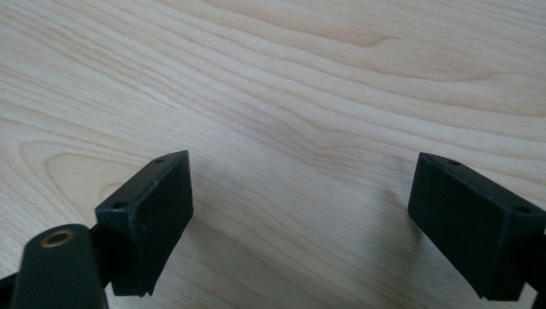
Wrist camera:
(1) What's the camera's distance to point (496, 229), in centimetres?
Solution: roughly 6.2cm
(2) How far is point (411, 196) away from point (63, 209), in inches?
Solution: roughly 5.3in
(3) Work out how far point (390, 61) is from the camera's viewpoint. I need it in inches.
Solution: roughly 5.3in
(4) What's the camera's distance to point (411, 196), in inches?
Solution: roughly 4.2in
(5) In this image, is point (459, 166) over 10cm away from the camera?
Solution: no
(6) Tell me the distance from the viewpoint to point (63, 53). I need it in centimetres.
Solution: roughly 14.2cm
